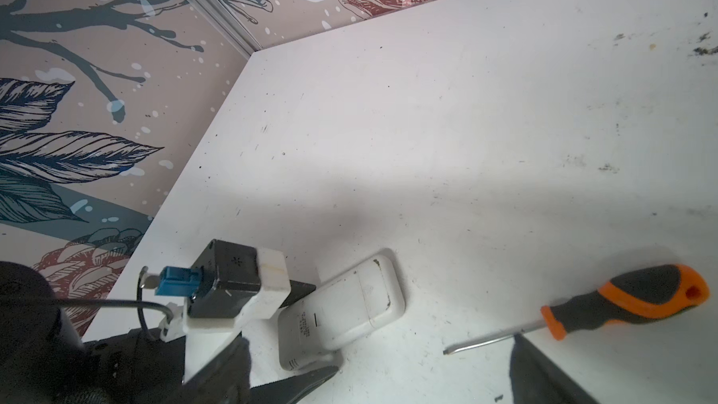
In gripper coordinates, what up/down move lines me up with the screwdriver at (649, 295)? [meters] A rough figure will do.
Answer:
Down: 0.02 meters.
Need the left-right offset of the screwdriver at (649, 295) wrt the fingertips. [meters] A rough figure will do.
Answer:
Right: 0.15 meters.
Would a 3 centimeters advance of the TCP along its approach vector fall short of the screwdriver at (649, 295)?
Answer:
Yep.
